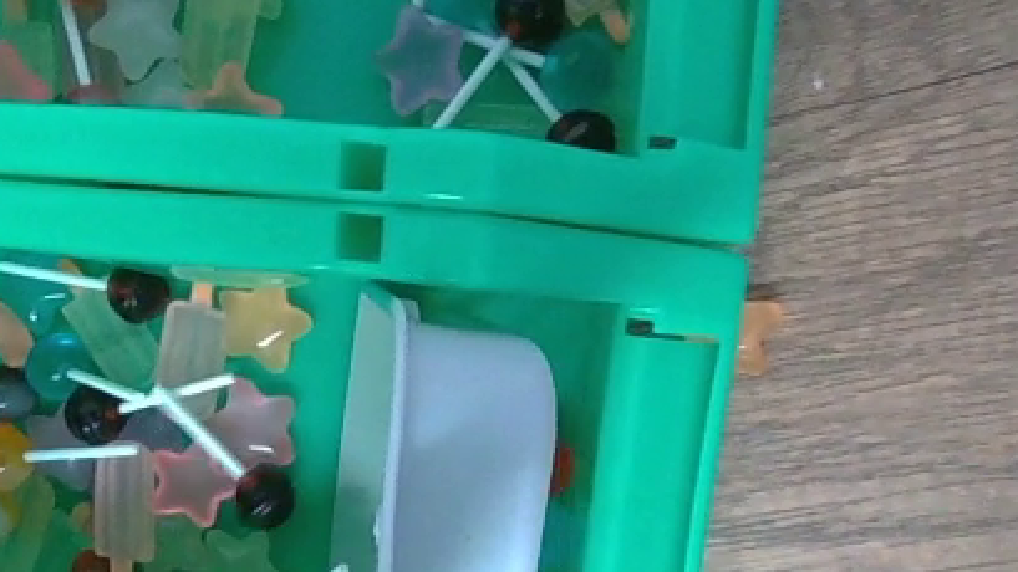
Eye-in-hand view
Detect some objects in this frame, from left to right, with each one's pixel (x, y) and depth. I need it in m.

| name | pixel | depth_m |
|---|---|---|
| pink star charm | [192, 486] | 0.225 |
| orange star charm | [230, 90] | 0.208 |
| pink star charm | [255, 426] | 0.220 |
| purple star charm | [421, 63] | 0.200 |
| blue lollipop | [578, 70] | 0.195 |

